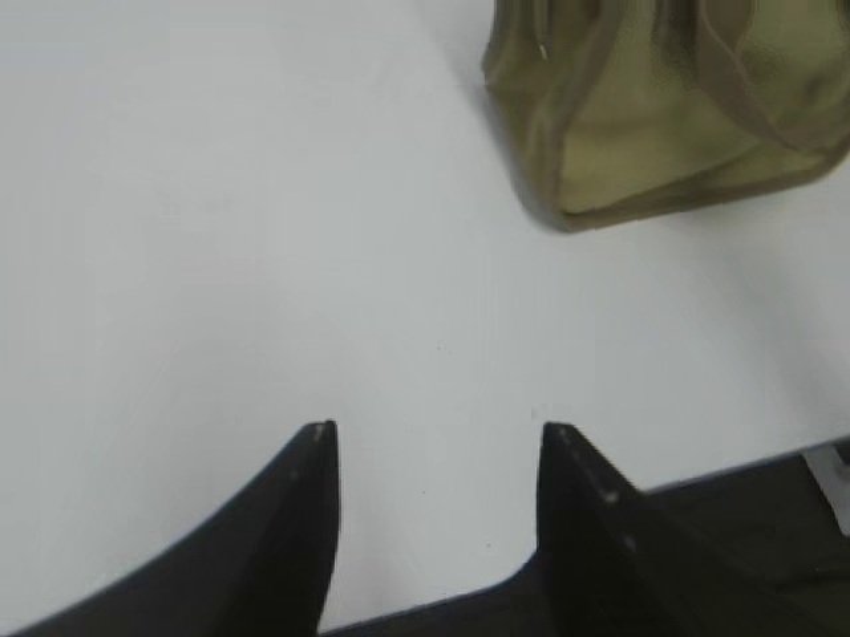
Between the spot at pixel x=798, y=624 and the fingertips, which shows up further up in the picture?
The fingertips.
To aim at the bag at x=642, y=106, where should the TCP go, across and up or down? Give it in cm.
10.8 cm to the right, 4.6 cm up.
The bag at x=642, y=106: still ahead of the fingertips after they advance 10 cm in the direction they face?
Yes.
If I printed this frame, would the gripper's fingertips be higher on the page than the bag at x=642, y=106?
No.
